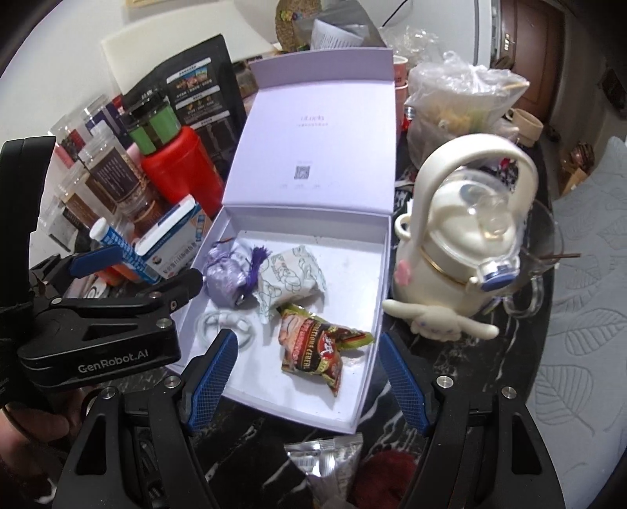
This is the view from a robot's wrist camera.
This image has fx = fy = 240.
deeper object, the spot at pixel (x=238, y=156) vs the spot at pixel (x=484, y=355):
spot at pixel (x=238, y=156)
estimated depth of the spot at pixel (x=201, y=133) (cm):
34
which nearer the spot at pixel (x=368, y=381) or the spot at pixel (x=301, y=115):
spot at pixel (x=368, y=381)
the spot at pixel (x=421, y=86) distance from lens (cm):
23
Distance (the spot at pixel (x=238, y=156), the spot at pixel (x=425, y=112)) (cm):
28
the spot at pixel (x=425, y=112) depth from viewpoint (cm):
26
